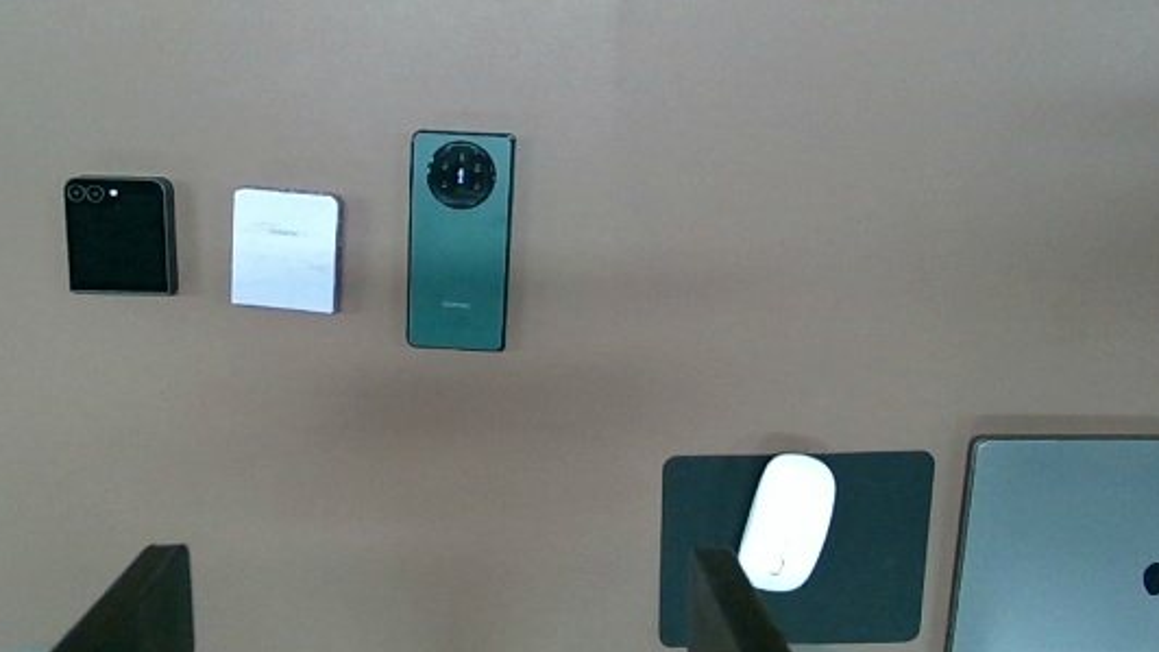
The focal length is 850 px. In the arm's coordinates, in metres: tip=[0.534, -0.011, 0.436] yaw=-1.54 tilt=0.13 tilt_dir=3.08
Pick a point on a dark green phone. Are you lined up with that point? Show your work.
Dark green phone: pixel (460, 171)
Going straight down, the gripper lands at: (487, 200)
Error right in the image ≈ -0.018 m
Error up in the image ≈ 0.021 m
Image right, in the arm's axes = (cos(yaw), sin(yaw)) = (cos(-1.54), sin(-1.54)) = (0.031, -1.000)
Image up, in the arm's axes = (-sin(yaw), cos(yaw)) = (1.000, 0.031)
Move = error right * image right + error up * image up = -0.018 * (0.031, -1.000) + 0.021 * (1.000, 0.031) = (0.020, 0.019) m
Target = tip + move = (0.534, -0.011) + (0.020, 0.019) = (0.554, 0.008) m
Distance to move = sqrt(0.020^2 + 0.019^2) = 0.028 m
Lined up (within 0.02 m)? 0.028 >= 0.02, so no
